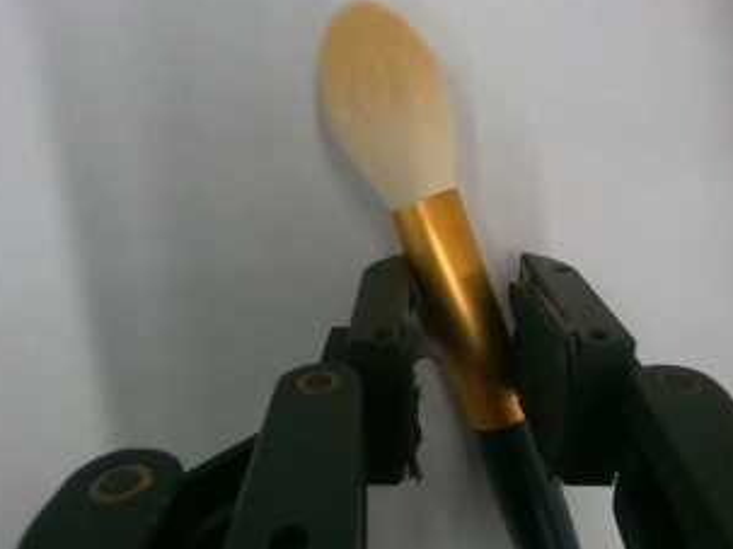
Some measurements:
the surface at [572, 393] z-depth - 6.7 cm
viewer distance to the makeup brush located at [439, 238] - 8.5 cm
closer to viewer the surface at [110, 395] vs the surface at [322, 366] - the surface at [322, 366]
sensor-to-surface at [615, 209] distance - 10.5 cm
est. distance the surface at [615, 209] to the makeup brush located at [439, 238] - 4.5 cm
